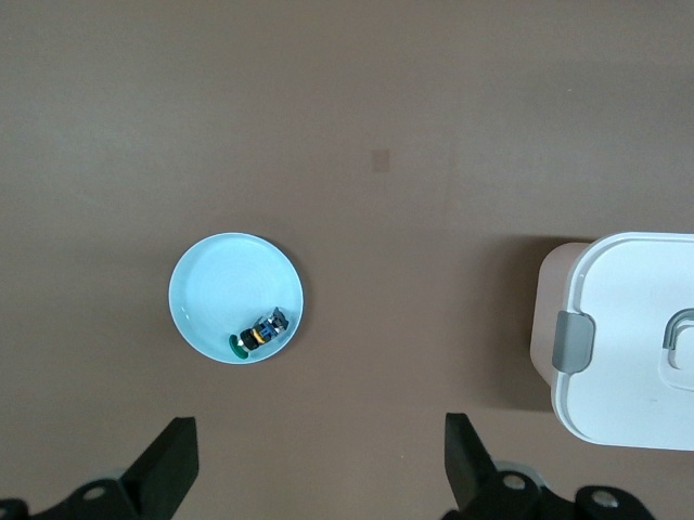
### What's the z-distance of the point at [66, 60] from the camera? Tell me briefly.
About 54.7 centimeters from the camera.

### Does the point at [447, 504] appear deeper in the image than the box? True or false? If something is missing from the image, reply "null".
True.

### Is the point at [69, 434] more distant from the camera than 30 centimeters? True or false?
True.

